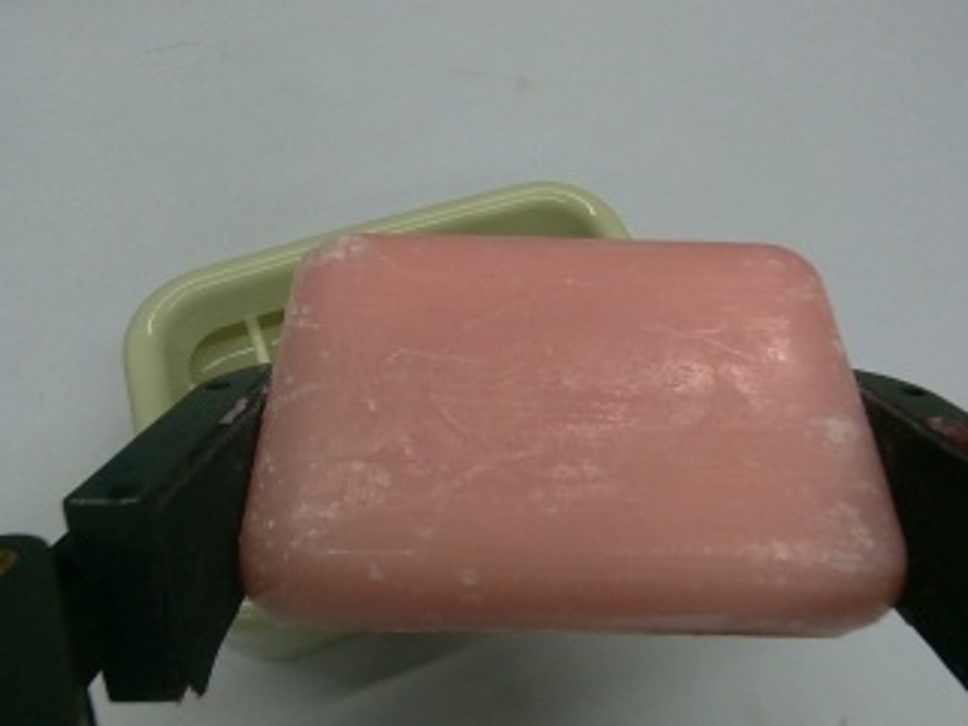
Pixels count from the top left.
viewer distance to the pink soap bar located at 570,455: 7.4 centimetres.
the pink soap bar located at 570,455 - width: 4.9 centimetres.
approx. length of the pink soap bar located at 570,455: 7.1 centimetres.
